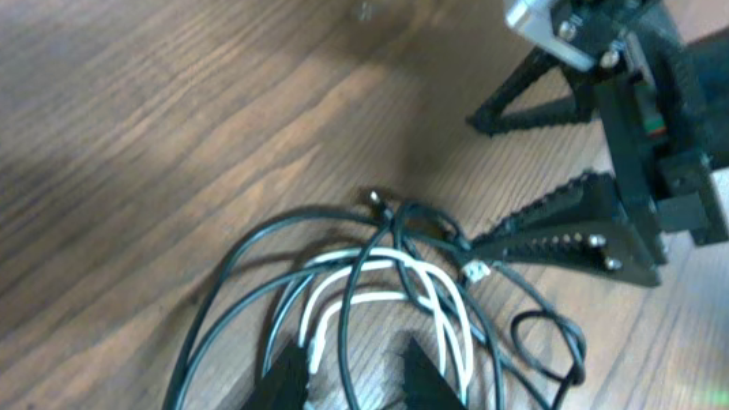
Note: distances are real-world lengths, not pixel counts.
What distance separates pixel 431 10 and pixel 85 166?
0.263 metres

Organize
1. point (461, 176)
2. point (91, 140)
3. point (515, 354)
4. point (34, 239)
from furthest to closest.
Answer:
1. point (461, 176)
2. point (515, 354)
3. point (91, 140)
4. point (34, 239)

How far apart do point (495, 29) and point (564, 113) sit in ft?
0.431

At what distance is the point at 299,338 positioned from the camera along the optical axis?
0.234 metres

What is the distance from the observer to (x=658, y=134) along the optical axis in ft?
0.559

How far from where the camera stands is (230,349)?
0.222 metres

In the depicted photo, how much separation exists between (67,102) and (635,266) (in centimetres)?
28.6

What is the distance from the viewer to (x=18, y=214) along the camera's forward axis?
20.7cm

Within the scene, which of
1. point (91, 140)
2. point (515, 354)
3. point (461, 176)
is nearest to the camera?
point (91, 140)

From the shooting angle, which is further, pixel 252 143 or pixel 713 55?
pixel 252 143

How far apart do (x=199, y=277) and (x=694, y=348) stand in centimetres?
34.8

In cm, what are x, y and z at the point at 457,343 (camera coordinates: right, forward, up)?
(5.4, 26.3, -8.2)

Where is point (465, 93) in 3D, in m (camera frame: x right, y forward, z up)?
(0.074, 0.326, 0.082)

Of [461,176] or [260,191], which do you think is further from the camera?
[461,176]

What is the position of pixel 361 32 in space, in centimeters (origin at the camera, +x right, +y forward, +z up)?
(-0.2, 31.0, 12.2)

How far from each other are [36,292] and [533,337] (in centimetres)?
27.7

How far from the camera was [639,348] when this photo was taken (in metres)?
0.311

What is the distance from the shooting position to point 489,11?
362 mm

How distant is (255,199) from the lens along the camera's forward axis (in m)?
0.249

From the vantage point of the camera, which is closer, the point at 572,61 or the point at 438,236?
the point at 572,61

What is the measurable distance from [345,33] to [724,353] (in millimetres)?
366

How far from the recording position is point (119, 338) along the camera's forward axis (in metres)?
0.206

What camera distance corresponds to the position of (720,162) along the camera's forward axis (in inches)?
6.98
